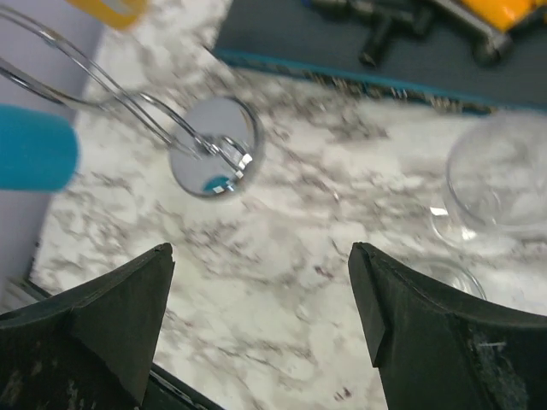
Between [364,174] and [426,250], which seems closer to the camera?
[426,250]

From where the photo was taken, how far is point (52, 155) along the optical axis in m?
0.310

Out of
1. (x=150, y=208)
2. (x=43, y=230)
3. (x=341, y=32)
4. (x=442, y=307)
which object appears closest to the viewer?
(x=442, y=307)

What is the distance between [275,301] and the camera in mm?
409

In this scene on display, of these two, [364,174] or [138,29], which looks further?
[138,29]

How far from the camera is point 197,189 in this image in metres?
0.458

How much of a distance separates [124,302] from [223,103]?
0.398m

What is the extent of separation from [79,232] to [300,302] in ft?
1.354

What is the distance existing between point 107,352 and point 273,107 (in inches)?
15.47

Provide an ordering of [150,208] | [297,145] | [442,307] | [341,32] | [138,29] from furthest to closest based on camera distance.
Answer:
[138,29], [150,208], [297,145], [341,32], [442,307]

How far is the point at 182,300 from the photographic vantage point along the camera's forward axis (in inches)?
18.38

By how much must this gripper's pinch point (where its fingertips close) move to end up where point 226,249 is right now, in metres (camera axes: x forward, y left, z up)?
(0.298, 0.061, -0.037)

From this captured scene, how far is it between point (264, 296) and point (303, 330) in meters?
0.063

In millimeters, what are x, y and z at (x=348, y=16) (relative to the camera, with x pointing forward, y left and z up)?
(360, -78, 207)

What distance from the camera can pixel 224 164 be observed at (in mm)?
443

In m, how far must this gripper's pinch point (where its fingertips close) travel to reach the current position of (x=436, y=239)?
0.260

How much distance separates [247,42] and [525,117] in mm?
315

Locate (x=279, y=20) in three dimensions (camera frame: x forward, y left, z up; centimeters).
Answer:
(40.3, -0.5, 22.7)

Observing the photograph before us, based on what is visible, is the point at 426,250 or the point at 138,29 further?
the point at 138,29

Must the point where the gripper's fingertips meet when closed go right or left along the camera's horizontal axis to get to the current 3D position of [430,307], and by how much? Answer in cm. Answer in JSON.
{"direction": "right", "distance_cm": 4.2}

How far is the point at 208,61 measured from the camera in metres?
0.498

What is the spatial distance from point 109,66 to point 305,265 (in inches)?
19.68

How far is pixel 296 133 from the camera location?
42.5cm

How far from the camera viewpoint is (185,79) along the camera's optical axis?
1.680 feet

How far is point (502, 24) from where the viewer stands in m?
0.285

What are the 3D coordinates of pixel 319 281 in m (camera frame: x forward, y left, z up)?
(0.390, -0.050, -0.086)

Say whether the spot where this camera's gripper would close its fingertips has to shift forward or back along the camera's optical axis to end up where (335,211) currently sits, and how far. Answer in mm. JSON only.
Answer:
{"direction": "forward", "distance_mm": 243}
